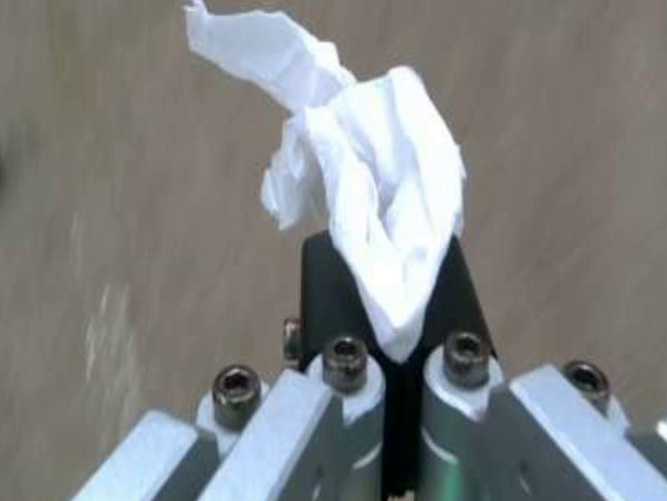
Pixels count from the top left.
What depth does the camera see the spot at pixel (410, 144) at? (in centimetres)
11.7
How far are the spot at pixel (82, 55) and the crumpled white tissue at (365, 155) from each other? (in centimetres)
50.7
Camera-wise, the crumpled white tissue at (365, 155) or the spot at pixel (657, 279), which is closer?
crumpled white tissue at (365, 155)
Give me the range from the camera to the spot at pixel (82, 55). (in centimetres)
53.4
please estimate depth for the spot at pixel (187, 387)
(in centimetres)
37.1
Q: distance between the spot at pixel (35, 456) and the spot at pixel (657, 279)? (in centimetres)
44.7
